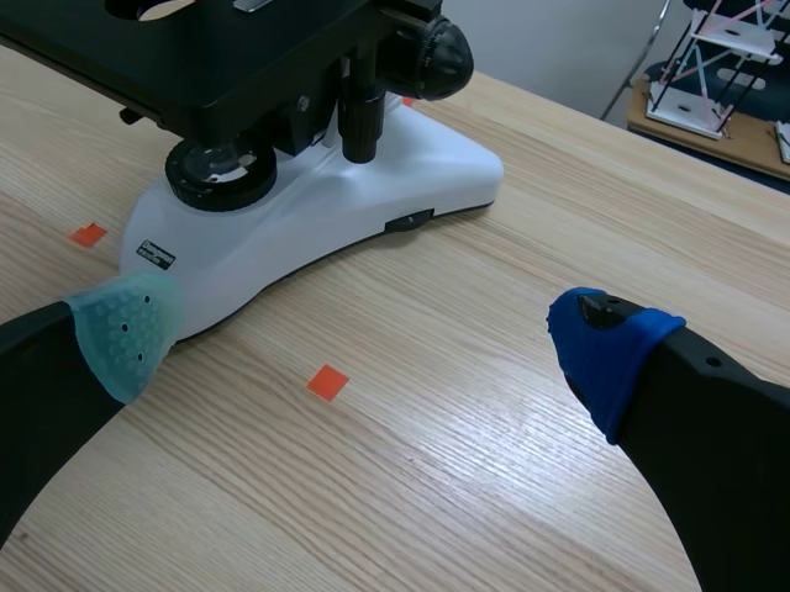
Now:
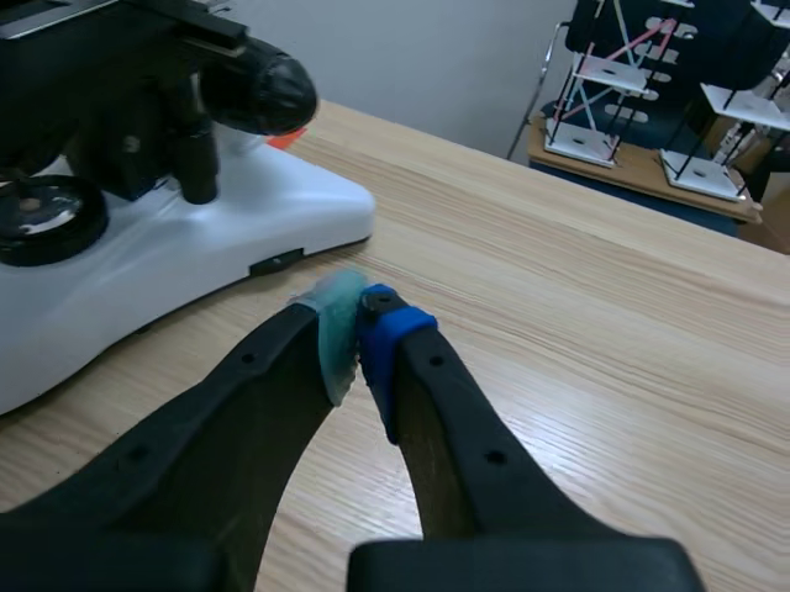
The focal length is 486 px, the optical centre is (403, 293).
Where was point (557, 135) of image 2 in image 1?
[662, 100]
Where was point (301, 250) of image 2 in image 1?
[432, 211]
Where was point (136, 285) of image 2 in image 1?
[295, 234]
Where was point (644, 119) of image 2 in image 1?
[762, 86]
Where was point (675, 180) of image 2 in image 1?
[788, 156]
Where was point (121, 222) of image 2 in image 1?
[286, 175]
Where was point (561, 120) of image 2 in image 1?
[669, 84]
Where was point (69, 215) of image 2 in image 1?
[246, 167]
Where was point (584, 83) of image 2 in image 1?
[700, 44]
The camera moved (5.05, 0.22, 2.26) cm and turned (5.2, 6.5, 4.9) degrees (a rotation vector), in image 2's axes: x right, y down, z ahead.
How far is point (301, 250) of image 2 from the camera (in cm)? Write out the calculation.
Same point in image 1: (432, 211)
Lens distortion: small
With the camera's turn undone = (432, 211) rotated by (-5.2, -6.5, -4.9) degrees = (372, 256)
Shift in x = 372 - 301 = 71 px
Pixels from centre = 372 - 403 = -31 px
Depth = (focal length * move right - pixels from centre * move ahead) / shift = (486 * 5.05 - (-31) * 2.26) / 71 = (2454.3 - (-70.06)) / 71 = 2524.36 / 71 = 35.6 cm
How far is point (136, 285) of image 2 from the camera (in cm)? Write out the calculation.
Same point in image 1: (295, 234)
Lens distortion: small
With the camera's turn undone = (295, 234) rotated by (-5.2, -6.5, -4.9) degrees = (233, 289)
Shift in x = 233 - 136 = 97 px
Pixels from centre = 233 - 403 = -170 px
Depth = (focal length * move right - pixels from centre * move ahead) / shift = (486 * 5.05 - (-170) * 2.26) / 97 = (2454.3 - (-384.2)) / 97 = 2838.5 / 97 = 29.3 cm
